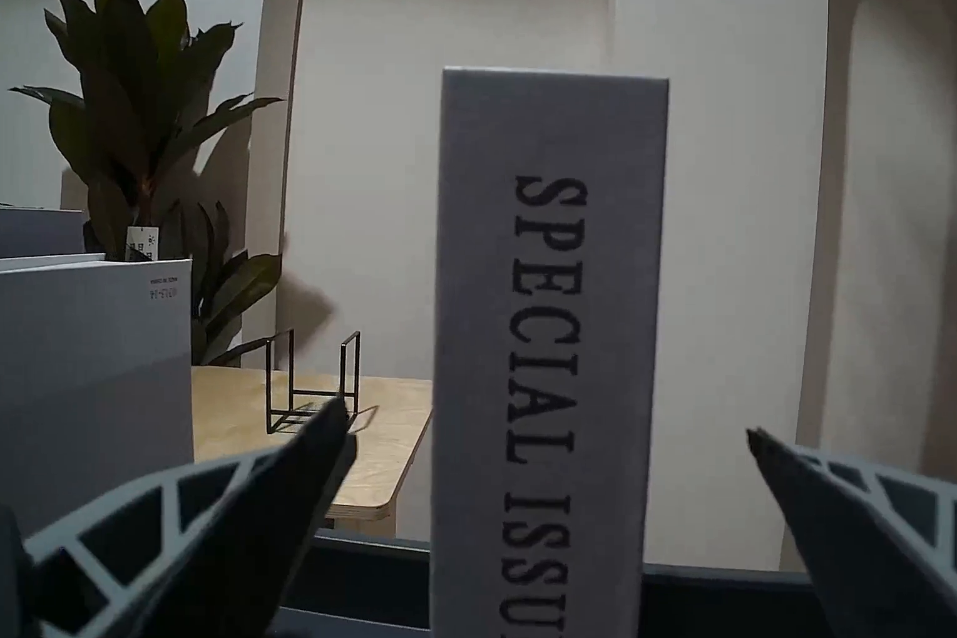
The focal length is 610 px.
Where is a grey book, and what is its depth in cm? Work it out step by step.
Location: (551, 173)
Edge pixels: (433, 480), (646, 489)
Size in the image = sqrt((646 - 433)**2 + (489 - 480)**2) = 213 px
True size ~ 3.8 cm
Depth = focal length * true size / size in the image = 610 * 3.8 / 213 = 10.9 cm
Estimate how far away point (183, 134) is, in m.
1.261
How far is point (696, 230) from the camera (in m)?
1.357
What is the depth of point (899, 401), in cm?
158.2
